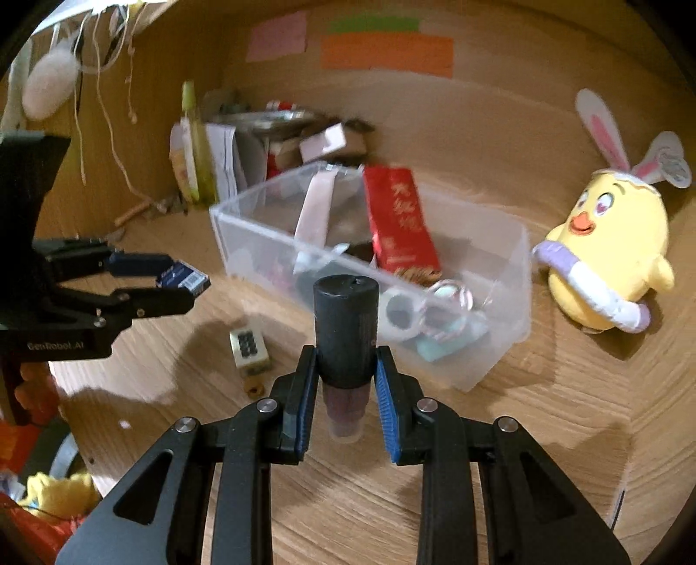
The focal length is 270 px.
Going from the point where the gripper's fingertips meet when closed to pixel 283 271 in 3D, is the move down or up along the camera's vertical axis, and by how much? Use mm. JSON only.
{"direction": "up", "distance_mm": 49}

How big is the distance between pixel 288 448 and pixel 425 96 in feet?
1.321

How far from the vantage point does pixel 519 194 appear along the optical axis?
11.65 inches

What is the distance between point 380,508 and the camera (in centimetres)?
11.6

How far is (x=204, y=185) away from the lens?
37.6 centimetres

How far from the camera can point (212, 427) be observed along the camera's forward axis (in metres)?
0.068

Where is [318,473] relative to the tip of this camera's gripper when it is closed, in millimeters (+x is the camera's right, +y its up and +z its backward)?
(-16, -75, -4)

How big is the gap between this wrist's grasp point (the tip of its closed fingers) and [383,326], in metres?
0.061

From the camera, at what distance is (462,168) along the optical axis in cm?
32.4

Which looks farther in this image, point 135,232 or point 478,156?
point 135,232

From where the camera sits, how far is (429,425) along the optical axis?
0.069 m

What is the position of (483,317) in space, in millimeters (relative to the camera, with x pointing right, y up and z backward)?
(77, -16, -132)

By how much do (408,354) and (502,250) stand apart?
0.163 m

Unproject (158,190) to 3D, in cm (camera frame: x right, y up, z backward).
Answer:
(-37.6, 19.8, -42.4)

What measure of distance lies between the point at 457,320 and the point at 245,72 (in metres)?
0.580

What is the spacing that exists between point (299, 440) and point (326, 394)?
5.1 centimetres

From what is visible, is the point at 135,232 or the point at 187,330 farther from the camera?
the point at 135,232

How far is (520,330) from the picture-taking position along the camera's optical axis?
0.402 ft

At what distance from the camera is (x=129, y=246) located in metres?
0.319

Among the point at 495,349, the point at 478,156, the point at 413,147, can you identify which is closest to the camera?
the point at 495,349

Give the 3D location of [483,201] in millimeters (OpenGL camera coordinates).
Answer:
(202, 124, -334)

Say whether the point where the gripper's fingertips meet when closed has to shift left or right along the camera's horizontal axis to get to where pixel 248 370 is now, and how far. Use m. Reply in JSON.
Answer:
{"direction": "left", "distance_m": 0.069}

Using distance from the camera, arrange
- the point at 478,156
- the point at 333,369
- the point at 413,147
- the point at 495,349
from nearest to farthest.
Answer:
the point at 333,369 < the point at 495,349 < the point at 478,156 < the point at 413,147

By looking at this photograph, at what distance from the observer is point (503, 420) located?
0.063m

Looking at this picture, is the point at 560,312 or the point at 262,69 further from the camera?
the point at 262,69

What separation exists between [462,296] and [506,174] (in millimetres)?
210

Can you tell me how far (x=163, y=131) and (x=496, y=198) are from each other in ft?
1.972
